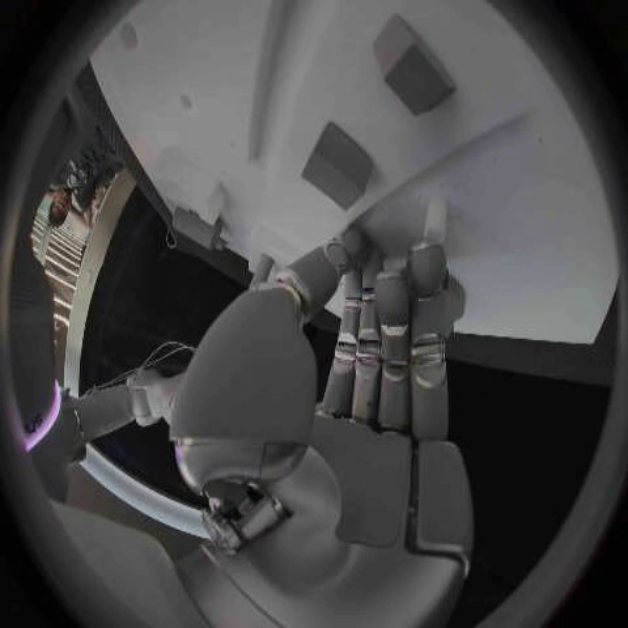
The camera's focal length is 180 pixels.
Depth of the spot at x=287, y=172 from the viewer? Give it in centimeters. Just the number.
7.9
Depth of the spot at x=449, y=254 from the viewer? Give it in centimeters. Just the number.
8.2
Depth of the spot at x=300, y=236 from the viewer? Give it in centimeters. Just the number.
13.6
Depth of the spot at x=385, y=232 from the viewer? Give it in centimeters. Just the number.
9.6
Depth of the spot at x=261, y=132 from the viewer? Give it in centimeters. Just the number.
6.9
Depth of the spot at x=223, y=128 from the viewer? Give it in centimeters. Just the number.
6.5
